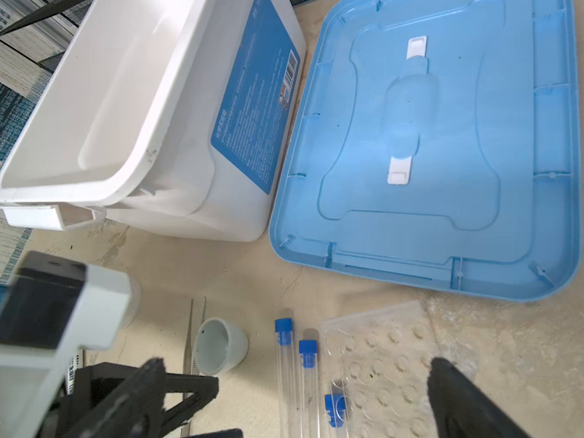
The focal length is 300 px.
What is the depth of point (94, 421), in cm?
6.8
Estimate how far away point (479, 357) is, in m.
0.207
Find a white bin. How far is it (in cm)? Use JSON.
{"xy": [130, 113], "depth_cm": 39.1}
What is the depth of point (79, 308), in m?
0.131
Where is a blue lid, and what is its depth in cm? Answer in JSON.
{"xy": [429, 187], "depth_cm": 26.0}
